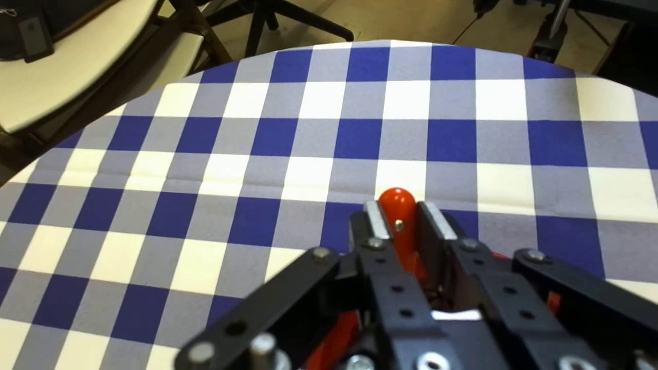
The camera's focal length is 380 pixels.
* **less depth (pixel [586, 146] vs pixel [290, 293]):** pixel [290, 293]
* **less depth (pixel [495, 109] vs pixel [16, 151]):** pixel [495, 109]
* **less depth (pixel [409, 104] vs pixel [504, 31]):** pixel [409, 104]
* **pixel [409, 104] ↔ pixel [586, 146] distance:** 5.8 inches
* **pixel [276, 316] / pixel [495, 109] distance:** 12.0 inches
* **depth at pixel [276, 316]:** 3.6 inches
* **dist pixel [290, 293] to pixel [504, 31]:** 57.4 inches
